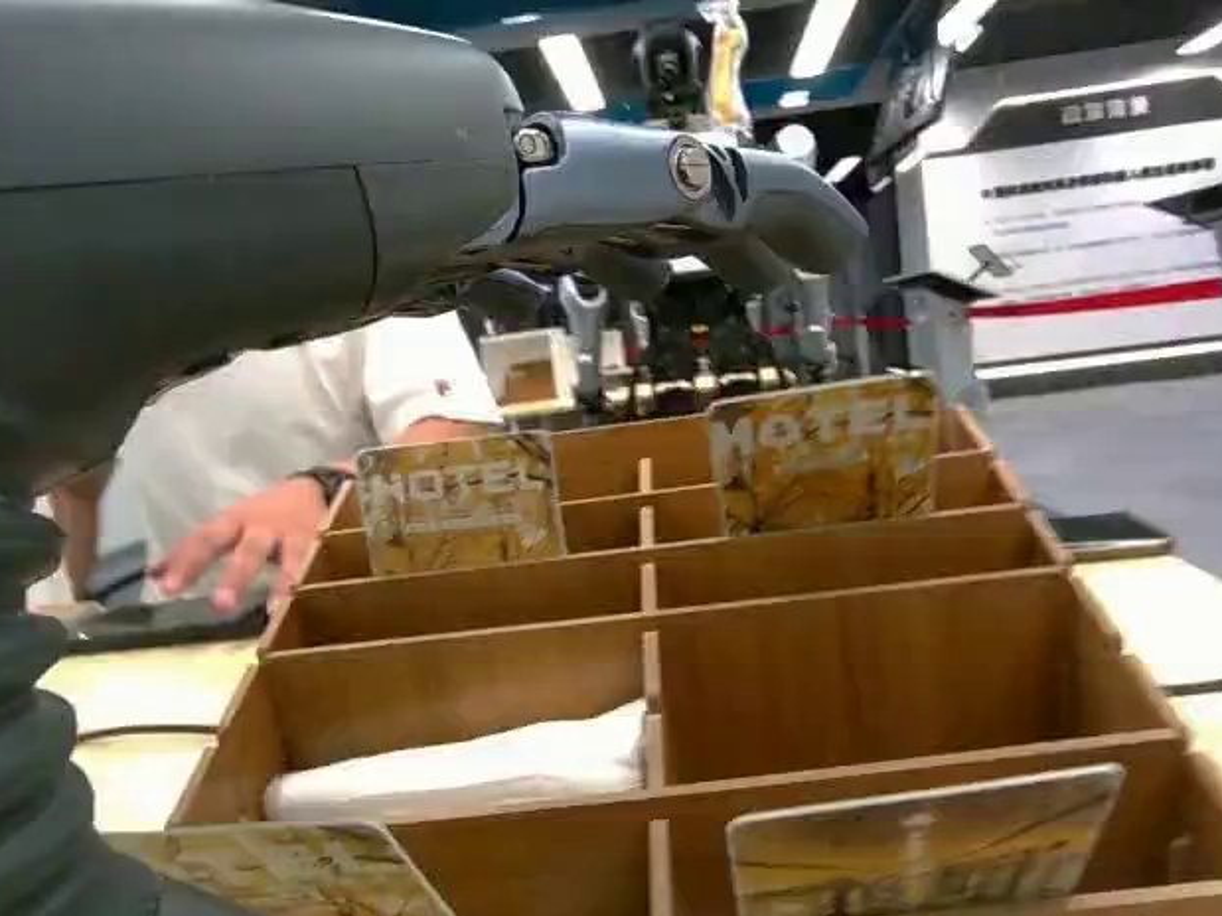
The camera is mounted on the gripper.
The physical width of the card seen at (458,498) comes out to 33 millimeters.
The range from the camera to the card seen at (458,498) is 223 millimeters.
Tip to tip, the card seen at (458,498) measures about 52 millimeters.
